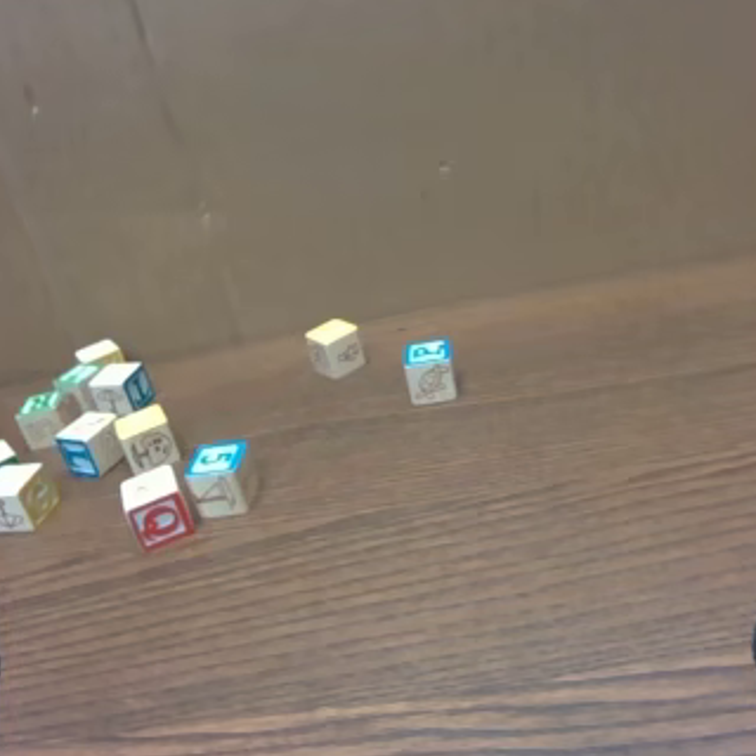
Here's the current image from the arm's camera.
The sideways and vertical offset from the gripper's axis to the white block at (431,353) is 2 centimeters right and 14 centimeters down.
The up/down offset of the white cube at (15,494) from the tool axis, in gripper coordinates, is 20 centimeters down.
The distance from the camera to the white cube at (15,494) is 45 centimeters.
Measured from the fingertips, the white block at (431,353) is 39 centimeters away.
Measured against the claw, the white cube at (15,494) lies left.
